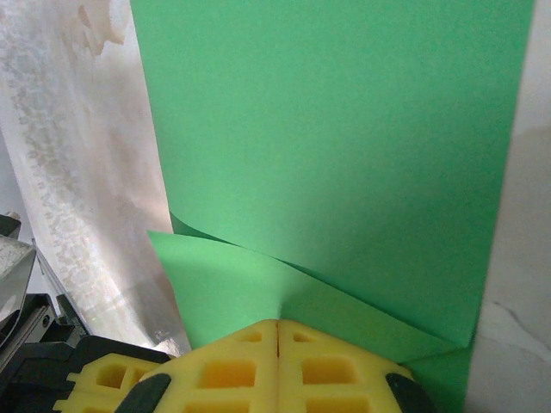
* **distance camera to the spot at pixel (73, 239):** 0.30 m
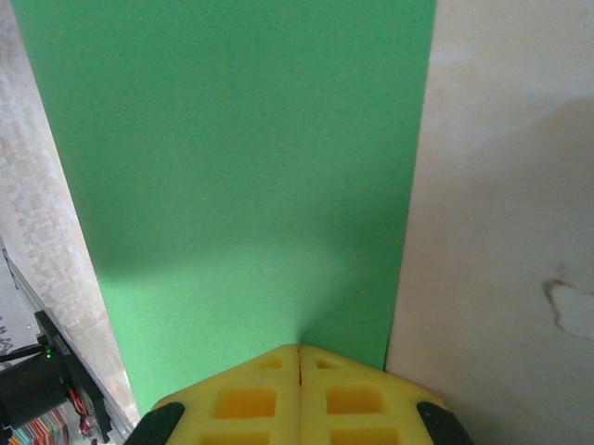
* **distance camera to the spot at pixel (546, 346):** 0.05 m
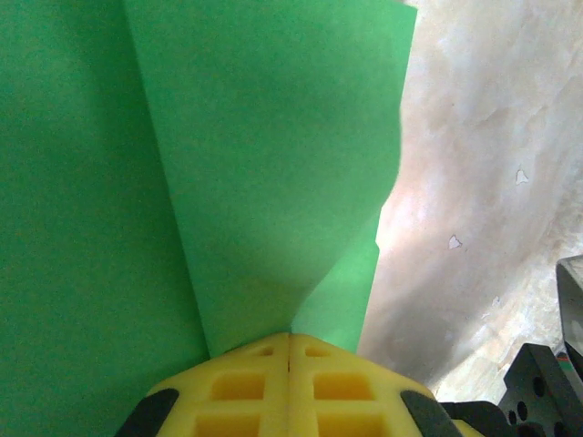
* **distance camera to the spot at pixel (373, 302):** 0.11 m
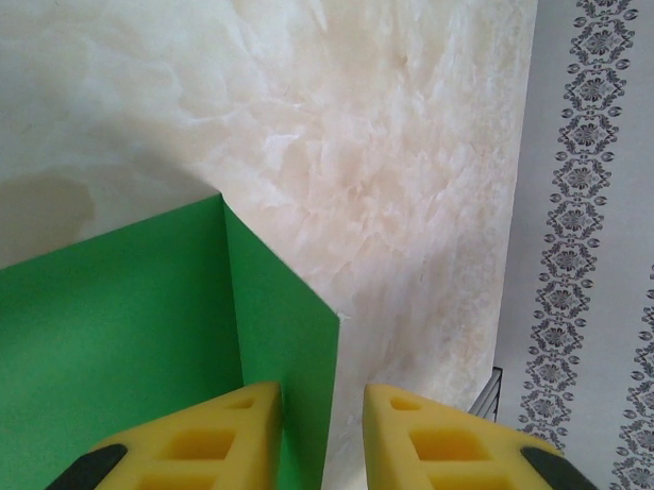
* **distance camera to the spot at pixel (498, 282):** 0.57 m
